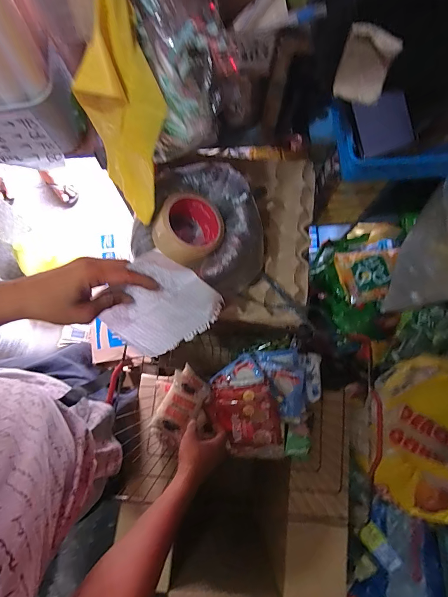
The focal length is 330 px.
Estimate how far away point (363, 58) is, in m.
0.301
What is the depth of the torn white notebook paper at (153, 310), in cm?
44.1
